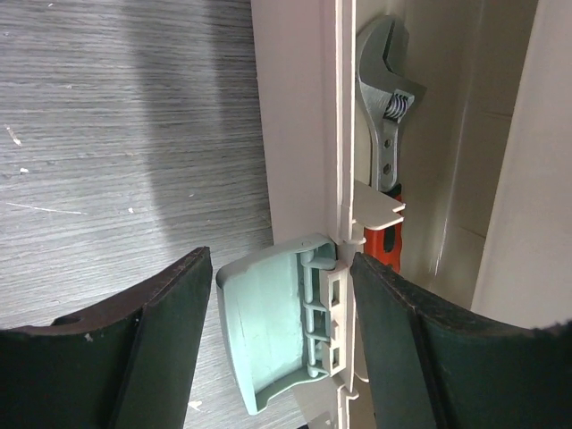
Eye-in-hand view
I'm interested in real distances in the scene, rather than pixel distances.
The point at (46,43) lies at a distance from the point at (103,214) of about 3.5 in.
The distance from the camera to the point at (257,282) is 5.9 in.
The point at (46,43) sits 6.3 in from the camera.
